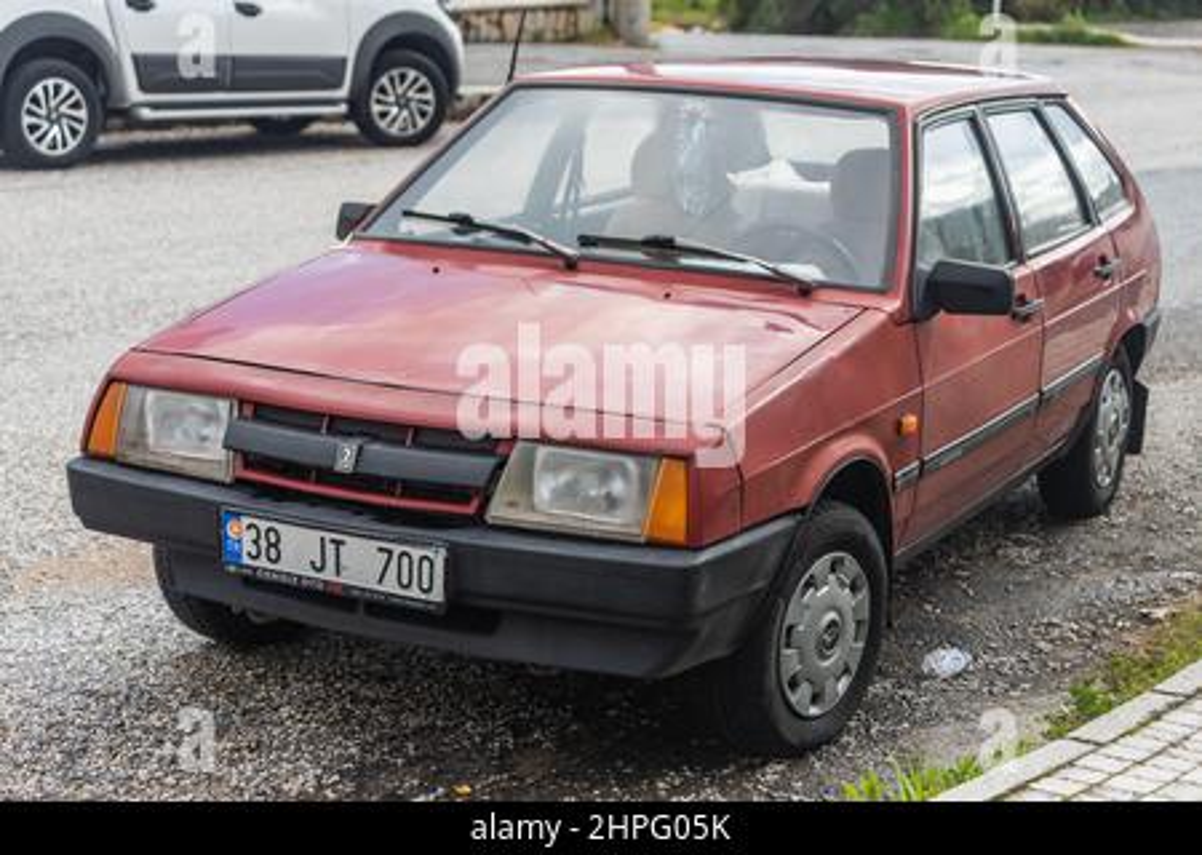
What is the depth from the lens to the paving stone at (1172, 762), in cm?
436.9
